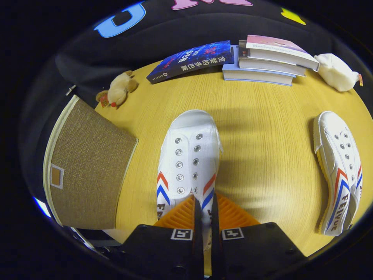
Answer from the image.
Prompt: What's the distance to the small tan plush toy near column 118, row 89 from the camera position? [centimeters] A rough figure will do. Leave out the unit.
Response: 39

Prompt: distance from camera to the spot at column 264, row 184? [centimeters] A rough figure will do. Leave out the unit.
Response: 14

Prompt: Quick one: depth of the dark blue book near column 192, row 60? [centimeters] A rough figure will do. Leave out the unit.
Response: 27

